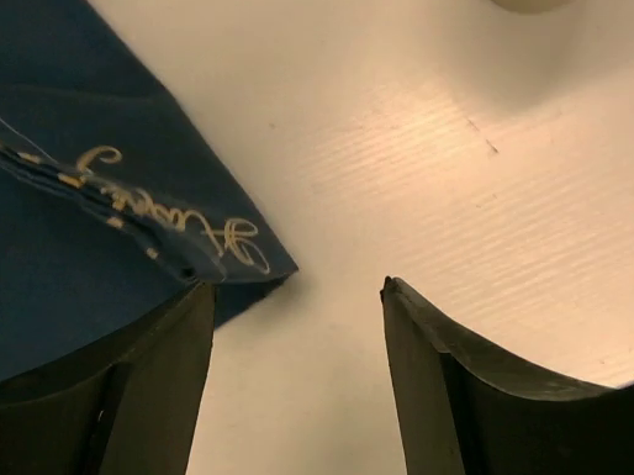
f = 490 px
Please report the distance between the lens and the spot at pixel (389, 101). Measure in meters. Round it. 0.27 m
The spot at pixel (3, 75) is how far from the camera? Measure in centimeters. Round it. 32 cm
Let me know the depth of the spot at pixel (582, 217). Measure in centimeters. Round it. 25 cm
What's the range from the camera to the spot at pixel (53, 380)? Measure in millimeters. 75 mm
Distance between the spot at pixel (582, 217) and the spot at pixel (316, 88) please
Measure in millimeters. 160 mm
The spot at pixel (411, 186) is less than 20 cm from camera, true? no
